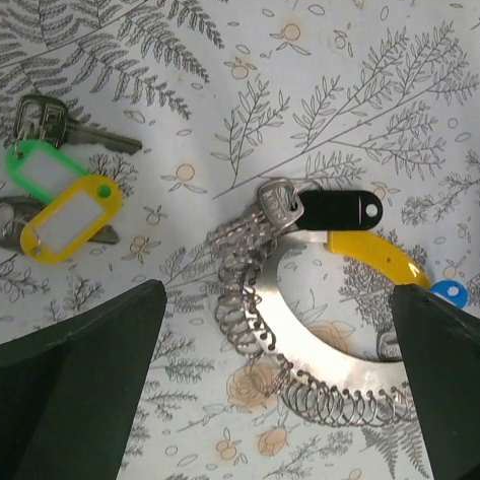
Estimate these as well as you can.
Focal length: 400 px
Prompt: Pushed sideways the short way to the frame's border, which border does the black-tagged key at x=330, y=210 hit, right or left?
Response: right

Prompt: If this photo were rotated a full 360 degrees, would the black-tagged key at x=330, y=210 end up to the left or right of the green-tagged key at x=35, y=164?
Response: right

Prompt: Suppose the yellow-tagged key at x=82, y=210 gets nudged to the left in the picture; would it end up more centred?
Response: no

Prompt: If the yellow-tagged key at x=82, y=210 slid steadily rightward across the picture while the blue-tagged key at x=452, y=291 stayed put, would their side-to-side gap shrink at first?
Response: yes

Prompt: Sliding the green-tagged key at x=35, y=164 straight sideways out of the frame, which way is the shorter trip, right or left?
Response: left

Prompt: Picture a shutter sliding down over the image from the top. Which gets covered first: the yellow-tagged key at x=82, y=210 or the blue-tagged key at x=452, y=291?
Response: the yellow-tagged key

